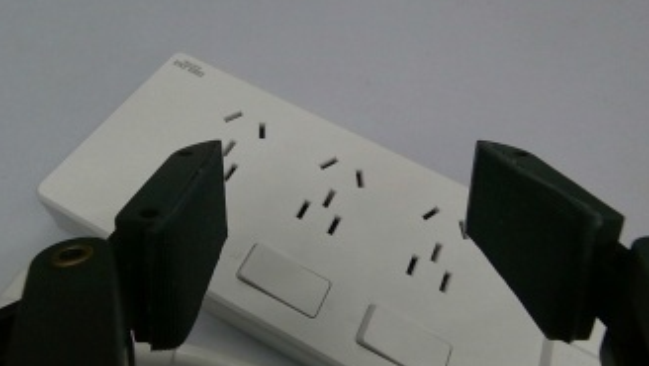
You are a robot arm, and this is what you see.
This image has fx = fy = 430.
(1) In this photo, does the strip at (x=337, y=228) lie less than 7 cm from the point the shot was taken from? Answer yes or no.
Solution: No.
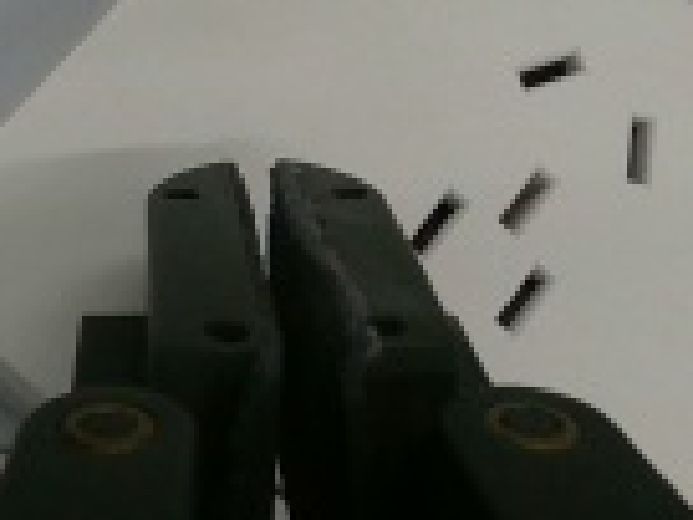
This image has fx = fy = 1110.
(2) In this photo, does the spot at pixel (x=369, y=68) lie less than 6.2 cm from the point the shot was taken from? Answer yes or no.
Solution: No.
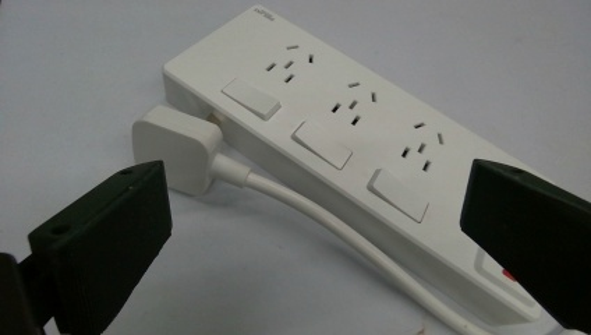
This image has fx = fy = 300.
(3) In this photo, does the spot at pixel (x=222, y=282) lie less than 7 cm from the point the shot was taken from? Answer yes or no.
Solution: No.
